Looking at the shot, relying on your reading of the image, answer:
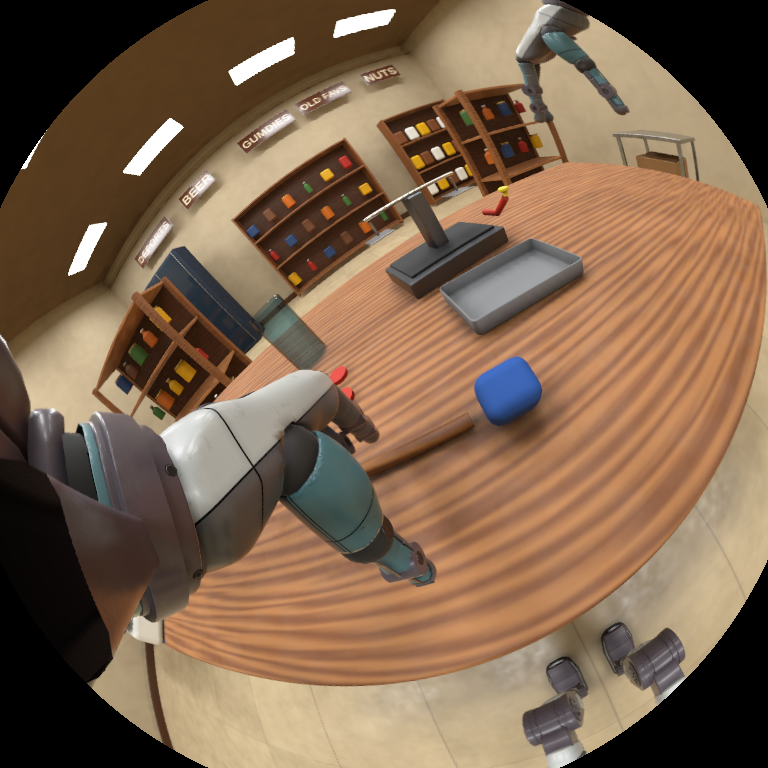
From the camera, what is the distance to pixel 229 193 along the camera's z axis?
3.507 meters

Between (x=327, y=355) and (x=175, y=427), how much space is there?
507 millimetres

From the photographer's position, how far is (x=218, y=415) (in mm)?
70

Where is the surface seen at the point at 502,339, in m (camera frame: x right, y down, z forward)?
(0.158, -0.059, 0.312)

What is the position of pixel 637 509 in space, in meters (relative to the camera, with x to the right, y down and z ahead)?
(0.206, 0.102, 0.114)

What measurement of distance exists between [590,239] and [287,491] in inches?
23.16

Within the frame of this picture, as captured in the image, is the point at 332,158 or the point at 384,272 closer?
the point at 384,272

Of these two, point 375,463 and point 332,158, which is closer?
point 375,463

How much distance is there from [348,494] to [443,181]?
19.141ft

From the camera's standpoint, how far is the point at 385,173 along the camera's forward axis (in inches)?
164.42

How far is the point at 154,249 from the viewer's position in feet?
10.893

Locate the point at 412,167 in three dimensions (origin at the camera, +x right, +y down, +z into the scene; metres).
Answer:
(0.561, -4.259, 3.715)

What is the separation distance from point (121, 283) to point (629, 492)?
7818 mm

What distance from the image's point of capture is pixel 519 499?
0.615 ft

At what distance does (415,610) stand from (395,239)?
15.210 ft

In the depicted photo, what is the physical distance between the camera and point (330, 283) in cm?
420.0

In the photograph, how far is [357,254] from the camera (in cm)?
464.1

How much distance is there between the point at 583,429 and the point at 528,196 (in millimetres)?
821

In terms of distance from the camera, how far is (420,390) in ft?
1.113

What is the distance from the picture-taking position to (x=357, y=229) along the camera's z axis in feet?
14.773

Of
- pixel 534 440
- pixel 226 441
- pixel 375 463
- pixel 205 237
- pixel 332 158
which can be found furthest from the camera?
pixel 205 237

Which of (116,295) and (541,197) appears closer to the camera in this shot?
(541,197)

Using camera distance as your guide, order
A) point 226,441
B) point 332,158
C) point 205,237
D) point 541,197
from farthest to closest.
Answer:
point 205,237 > point 332,158 > point 541,197 > point 226,441
